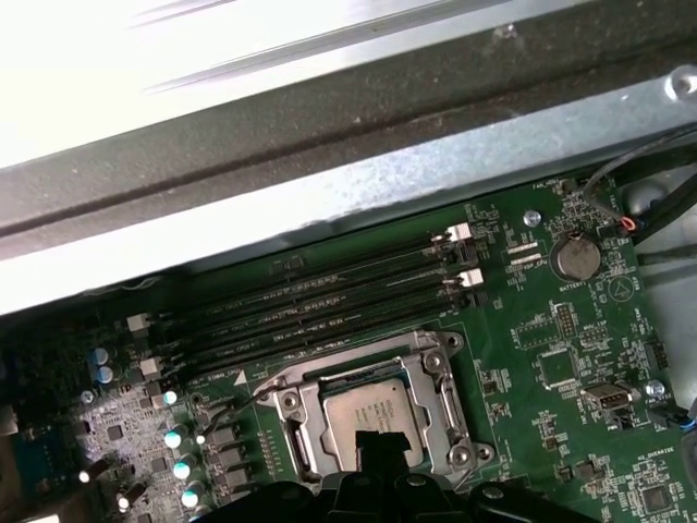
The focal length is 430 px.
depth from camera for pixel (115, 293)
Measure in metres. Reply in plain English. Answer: Roughly 0.195m from the viewpoint.
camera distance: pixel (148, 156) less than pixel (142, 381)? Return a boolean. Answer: true
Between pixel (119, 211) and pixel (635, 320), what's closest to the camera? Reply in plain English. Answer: The closer one is pixel (119, 211).
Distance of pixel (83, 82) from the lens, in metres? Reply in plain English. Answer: Somewhere near 0.226m.
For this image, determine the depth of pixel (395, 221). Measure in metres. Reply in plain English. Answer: I'd estimate 0.204m.
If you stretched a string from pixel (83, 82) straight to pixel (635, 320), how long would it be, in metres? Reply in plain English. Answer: Approximately 0.305m.
